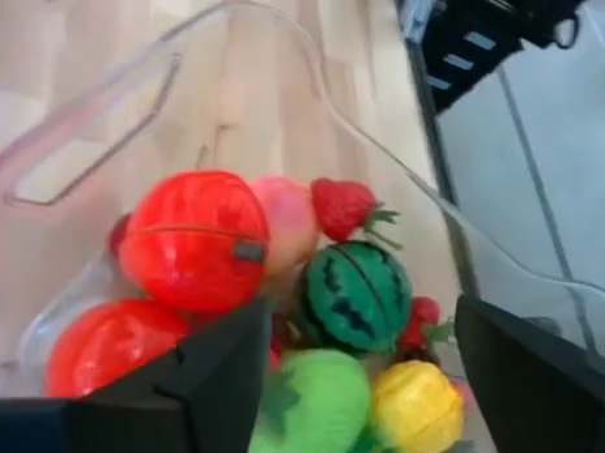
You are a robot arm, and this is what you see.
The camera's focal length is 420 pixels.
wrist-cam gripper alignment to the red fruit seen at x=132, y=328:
Left 8 centimetres / down 3 centimetres
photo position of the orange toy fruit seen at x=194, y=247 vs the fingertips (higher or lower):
Higher
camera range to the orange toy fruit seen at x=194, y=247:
16 centimetres
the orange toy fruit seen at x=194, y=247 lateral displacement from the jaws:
Left 6 centimetres
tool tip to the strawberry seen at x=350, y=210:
10 centimetres
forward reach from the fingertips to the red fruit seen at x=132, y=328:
4 centimetres
